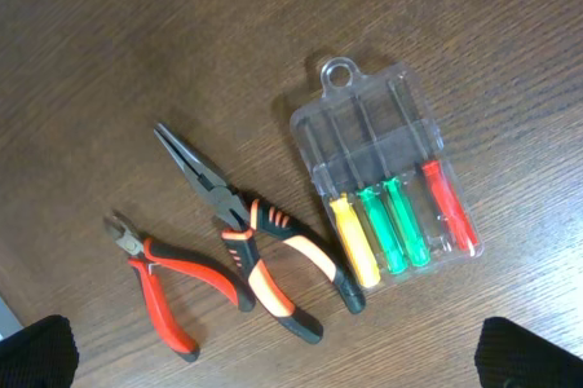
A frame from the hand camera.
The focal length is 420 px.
[request] How far must the arm move sideways so the gripper is aligned with the yellow-handled file at [350, 232], in cm? Positive means right.
[reply] +4.3
[request] How far must the arm move sideways so the gripper is aligned with the pliers at [250, 217], in cm? Count right as positive.
[reply] -1.5
[request] Along the gripper's forward direction, how far do the fingertips have left to the yellow-handled file at [350, 232], in cm?
[reply] 13.5
[request] how far forward must the claw go to be level with the pliers at [250, 217]
In cm, please.
[reply] 15.0
